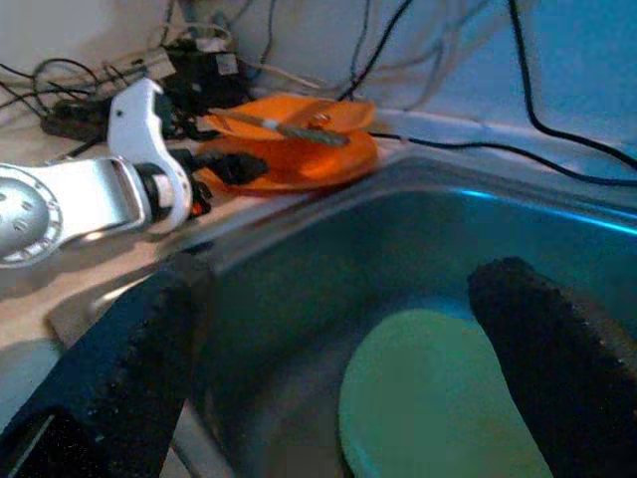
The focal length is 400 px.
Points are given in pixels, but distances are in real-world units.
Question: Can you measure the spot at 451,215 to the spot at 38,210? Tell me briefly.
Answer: It comes to 34.7 cm.

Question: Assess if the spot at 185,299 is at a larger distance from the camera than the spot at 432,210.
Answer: No.

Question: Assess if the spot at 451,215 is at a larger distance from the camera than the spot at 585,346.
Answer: Yes.

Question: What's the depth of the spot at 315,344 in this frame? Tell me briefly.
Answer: Estimated at 39.7 cm.

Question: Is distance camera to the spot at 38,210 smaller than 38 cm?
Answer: Yes.

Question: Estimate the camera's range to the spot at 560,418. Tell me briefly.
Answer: The depth is 7.2 cm.

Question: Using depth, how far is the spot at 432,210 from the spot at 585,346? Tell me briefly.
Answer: Around 35.7 cm.

